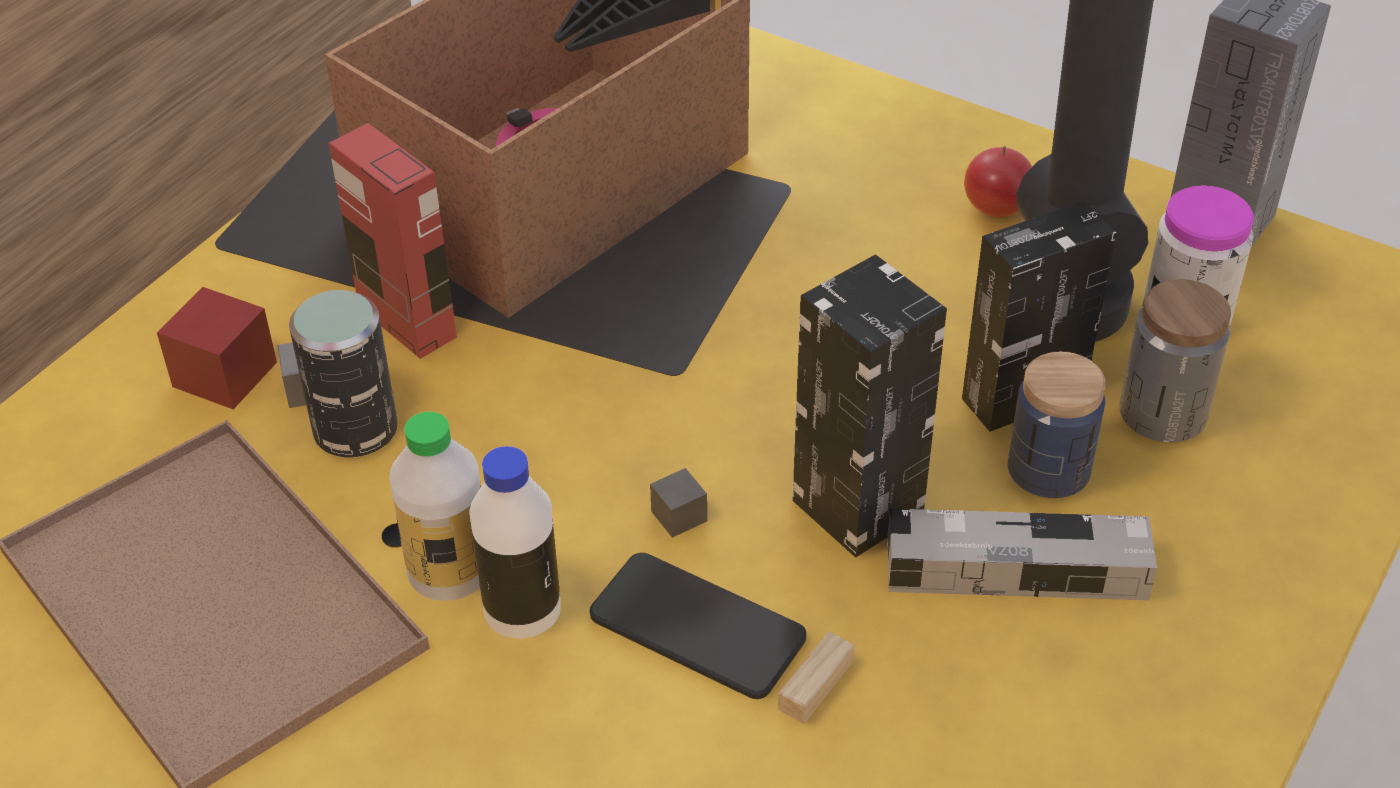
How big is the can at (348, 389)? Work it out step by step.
True size: about 13.1 cm
Edge pixels: (327, 291), (363, 455)
Apparent size = sqrt((363 - 327)^2 + (455 - 291)^2) = 168 px
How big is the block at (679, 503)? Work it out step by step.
True size: about 4.3 cm
Edge pixels: (666, 476), (691, 528)
Apparent size = sqrt((691 - 666)^2 + (528 - 476)^2) = 58 px
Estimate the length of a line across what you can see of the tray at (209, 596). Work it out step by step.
True size: about 19.6 cm
Edge pixels: (98, 681), (316, 517)
Apparent size = sqrt((316 - 98)^2 + (681 - 517)^2) = 273 px
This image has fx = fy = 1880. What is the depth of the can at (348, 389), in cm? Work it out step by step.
Distance from the camera = focal length * true size / apparent size = 1880 * 13.1 / 168 = 146.6 cm
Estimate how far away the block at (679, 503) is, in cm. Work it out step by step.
Distance from the camera = focal length * true size / apparent size = 1880 * 4.3 / 58 = 139.4 cm
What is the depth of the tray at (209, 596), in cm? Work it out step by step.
Distance from the camera = focal length * true size / apparent size = 1880 * 19.6 / 273 = 135.0 cm
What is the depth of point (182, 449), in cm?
144.4
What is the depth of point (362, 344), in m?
1.372
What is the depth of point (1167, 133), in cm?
280.8
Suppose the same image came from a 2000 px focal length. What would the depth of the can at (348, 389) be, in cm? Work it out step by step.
Distance from the camera = focal length * true size / apparent size = 2000 * 13.1 / 168 = 156.0 cm
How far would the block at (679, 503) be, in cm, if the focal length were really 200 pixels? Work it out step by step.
Distance from the camera = focal length * true size / apparent size = 200 * 4.3 / 58 = 14.8 cm
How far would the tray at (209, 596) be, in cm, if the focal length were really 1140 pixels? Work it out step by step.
Distance from the camera = focal length * true size / apparent size = 1140 * 19.6 / 273 = 81.8 cm
